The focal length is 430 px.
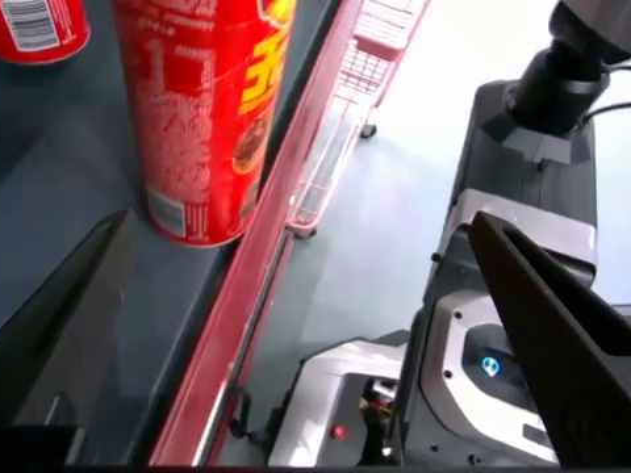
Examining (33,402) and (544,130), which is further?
(544,130)

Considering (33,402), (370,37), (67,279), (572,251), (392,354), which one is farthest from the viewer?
(392,354)

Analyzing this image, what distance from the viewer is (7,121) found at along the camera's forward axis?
10.38 inches

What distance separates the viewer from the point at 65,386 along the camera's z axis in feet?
0.25

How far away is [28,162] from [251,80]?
0.18 metres

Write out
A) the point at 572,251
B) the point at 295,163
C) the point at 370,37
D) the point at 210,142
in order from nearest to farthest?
the point at 210,142 → the point at 295,163 → the point at 572,251 → the point at 370,37

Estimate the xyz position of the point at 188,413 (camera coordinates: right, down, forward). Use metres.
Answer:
(-0.064, 0.089, 0.210)

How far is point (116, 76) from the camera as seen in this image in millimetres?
304

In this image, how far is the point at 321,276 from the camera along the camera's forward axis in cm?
131.8

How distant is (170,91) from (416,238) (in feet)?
4.53

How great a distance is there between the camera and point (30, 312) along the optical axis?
0.08 m

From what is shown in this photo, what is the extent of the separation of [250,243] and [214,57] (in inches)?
5.47

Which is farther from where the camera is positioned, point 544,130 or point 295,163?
point 544,130

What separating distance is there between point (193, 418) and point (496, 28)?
2312 mm

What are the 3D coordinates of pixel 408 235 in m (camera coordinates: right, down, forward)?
(0.302, -0.001, 1.482)

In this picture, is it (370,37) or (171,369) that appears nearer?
(171,369)

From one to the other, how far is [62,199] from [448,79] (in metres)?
1.96

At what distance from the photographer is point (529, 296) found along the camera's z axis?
10.5cm

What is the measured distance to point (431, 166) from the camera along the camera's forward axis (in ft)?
5.49

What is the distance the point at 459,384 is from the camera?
1.233ft

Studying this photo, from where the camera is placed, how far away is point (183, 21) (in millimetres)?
133

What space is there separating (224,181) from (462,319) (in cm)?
29.4

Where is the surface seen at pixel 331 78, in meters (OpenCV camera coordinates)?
(0.013, -0.140, 0.389)
